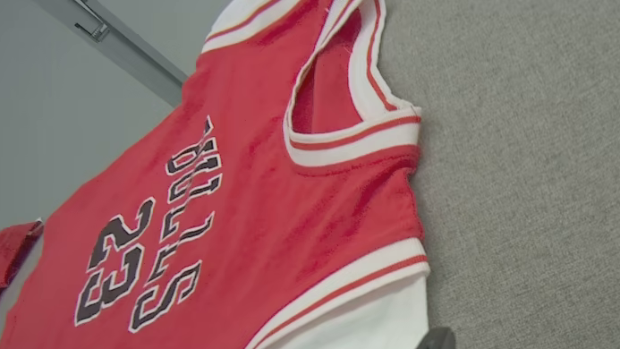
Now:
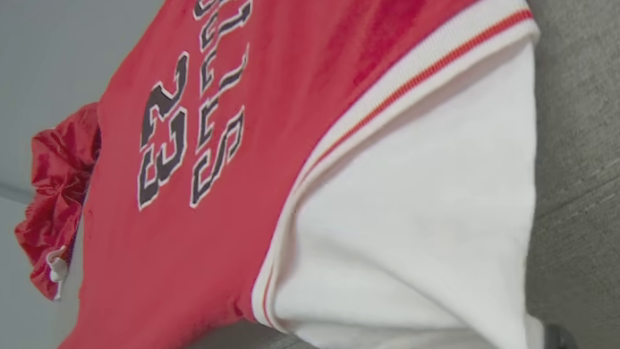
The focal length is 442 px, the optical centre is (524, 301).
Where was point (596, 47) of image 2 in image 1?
[499, 326]
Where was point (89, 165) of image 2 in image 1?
out of view
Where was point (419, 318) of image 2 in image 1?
out of view
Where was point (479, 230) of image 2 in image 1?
out of view
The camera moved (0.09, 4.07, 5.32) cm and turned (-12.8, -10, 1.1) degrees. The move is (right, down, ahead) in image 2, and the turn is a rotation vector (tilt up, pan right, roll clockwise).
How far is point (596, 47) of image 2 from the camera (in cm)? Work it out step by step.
In image 1: (499, 326)
Lens distortion: small
Without the rotation = (499, 326) rotated by (12.8, 10, -1.1) degrees = (576, 226)
Shift in y = 226 - 47 = 179 px
Pixels from centre = 226 - 301 = -75 px
Depth = (focal length × move down - pixels from centre × move ahead) / shift = (442 × 4.07 - (-75) × 5.32) / 179 = (1798.94 - (-399)) / 179 = 2197.94 / 179 = 12.3 cm
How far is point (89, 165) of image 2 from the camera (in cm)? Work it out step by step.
In image 1: out of view, so can't triangulate
Estimated depth ≈ 47.5 cm
